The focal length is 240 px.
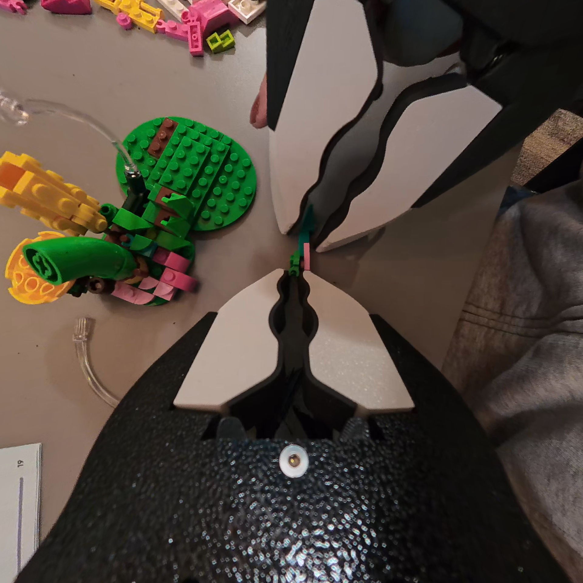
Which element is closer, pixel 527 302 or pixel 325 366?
pixel 325 366

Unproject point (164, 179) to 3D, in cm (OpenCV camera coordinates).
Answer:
(-6.9, -6.0, 13.2)

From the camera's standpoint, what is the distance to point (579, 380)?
11.9 centimetres

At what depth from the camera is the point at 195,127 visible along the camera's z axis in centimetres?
14.7

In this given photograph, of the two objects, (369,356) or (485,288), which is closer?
(369,356)

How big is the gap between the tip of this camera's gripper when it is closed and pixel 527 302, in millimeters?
184

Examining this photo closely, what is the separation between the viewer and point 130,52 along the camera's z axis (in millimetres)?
152

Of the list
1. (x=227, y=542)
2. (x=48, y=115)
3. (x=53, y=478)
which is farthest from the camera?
(x=48, y=115)

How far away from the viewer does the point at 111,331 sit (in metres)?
0.130

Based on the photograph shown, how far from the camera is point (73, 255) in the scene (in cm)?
8.5

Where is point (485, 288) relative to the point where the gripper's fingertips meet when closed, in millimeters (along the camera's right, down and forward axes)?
(163, 7, 62)

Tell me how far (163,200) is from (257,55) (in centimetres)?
13.5

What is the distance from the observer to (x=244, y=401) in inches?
2.56

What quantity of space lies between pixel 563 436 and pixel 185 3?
334 mm

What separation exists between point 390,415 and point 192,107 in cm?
19.2

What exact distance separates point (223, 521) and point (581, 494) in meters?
0.167

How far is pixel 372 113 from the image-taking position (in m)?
0.167

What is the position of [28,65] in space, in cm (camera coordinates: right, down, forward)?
(-15.4, -13.2, 14.3)

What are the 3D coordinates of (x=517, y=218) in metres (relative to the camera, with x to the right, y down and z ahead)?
(0.202, -0.065, 0.218)

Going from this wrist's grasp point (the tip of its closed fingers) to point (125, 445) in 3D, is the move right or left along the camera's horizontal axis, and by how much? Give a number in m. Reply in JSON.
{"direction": "left", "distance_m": 0.038}

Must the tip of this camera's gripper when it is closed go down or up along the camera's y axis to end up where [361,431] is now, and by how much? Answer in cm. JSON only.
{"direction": "down", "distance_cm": 4.2}

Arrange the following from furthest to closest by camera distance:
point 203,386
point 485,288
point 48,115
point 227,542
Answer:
point 485,288
point 48,115
point 203,386
point 227,542

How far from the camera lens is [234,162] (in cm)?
14.8

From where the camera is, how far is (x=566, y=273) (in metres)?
0.145

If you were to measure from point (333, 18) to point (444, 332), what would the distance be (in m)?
0.157

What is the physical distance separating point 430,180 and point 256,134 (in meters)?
0.112

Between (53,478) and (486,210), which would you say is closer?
(53,478)
